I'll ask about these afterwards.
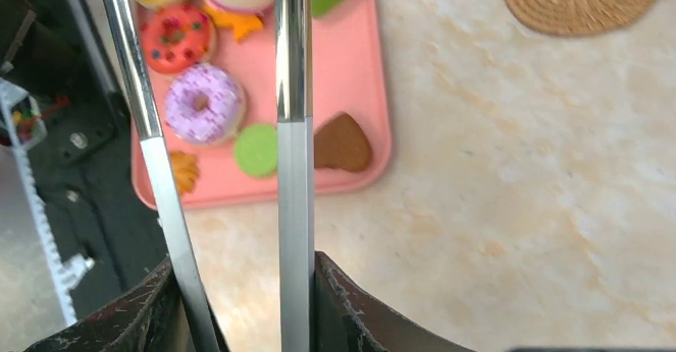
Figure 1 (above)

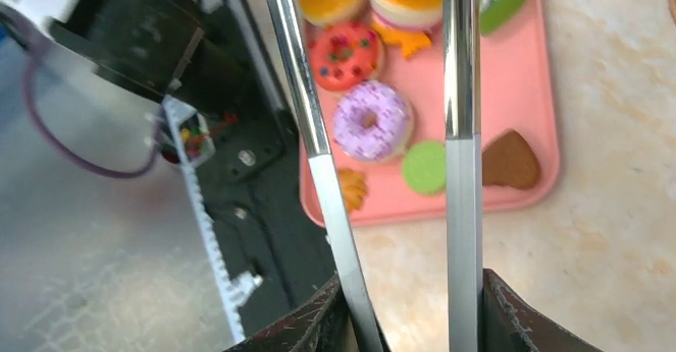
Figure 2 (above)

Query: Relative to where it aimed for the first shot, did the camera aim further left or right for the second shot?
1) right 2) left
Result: 2
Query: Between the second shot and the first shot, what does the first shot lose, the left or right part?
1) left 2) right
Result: 1
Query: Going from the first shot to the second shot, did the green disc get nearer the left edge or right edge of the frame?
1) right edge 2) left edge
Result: 1
